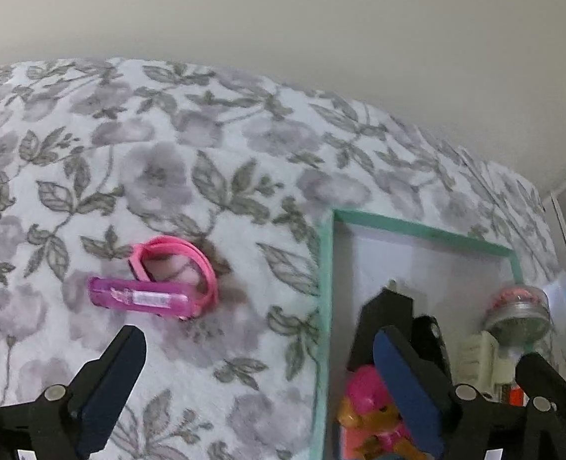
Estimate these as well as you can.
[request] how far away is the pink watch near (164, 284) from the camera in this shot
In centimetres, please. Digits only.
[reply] 16.9
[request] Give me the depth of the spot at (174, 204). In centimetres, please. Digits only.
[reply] 23.5
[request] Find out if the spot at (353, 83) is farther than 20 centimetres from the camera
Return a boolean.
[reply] true
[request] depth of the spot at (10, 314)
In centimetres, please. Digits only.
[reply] 15.6
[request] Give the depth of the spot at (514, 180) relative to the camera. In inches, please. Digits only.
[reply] 15.3
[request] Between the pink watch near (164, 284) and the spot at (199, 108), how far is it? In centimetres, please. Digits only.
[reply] 20.6
